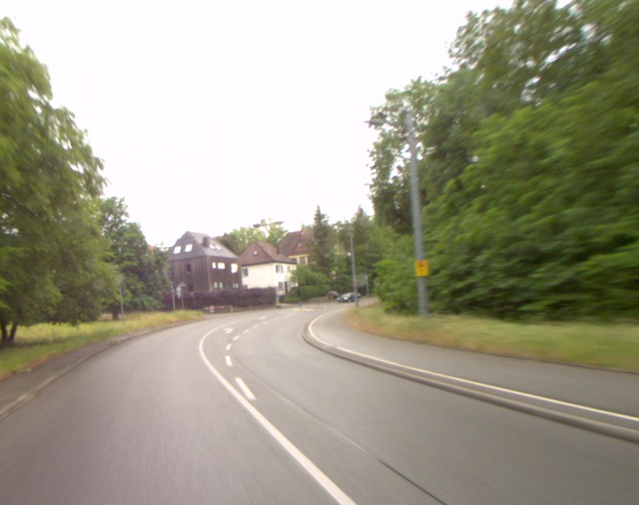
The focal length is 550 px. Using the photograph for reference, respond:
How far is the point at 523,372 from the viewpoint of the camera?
42.5ft

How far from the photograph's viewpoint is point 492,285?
22214mm

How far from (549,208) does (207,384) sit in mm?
14370

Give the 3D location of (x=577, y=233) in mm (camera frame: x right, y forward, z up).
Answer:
(7338, 20170, 415)

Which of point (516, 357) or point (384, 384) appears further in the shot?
point (516, 357)

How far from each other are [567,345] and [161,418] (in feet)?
28.9

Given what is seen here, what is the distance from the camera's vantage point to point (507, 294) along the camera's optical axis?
71.2 ft

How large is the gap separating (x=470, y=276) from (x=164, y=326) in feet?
70.7

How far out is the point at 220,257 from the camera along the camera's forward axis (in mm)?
79377

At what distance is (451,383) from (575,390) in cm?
206

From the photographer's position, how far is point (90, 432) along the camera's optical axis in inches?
273

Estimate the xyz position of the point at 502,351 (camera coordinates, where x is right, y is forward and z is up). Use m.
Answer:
(4.12, 15.07, -2.46)

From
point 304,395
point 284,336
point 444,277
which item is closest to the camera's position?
point 304,395

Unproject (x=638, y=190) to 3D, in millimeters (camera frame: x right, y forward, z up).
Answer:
(8613, 19751, 1599)

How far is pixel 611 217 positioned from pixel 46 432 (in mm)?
17357

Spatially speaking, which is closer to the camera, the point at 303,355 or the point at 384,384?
the point at 384,384

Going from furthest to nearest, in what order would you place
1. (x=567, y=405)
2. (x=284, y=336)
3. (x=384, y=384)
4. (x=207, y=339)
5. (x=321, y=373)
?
(x=284, y=336), (x=207, y=339), (x=321, y=373), (x=384, y=384), (x=567, y=405)

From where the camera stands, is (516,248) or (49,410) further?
(516,248)

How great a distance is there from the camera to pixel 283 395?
1059 cm

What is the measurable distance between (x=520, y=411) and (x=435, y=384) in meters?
2.99

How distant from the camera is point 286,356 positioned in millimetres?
19006

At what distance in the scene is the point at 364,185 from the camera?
55.4 meters

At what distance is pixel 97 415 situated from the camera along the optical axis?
815cm
